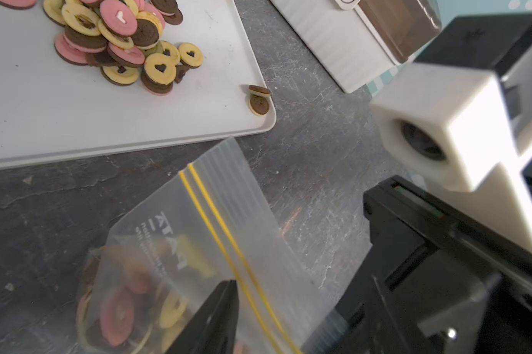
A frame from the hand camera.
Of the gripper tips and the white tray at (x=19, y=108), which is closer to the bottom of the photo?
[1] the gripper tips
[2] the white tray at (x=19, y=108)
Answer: [1]
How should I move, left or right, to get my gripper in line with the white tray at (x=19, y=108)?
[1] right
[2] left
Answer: [2]
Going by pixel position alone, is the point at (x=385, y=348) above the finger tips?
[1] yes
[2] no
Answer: [2]
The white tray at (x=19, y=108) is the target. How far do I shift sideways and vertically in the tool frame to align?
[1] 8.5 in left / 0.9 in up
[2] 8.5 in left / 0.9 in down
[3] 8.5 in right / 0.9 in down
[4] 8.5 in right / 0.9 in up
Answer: [1]
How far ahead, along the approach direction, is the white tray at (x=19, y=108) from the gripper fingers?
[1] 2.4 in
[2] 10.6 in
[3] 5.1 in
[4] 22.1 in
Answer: [3]
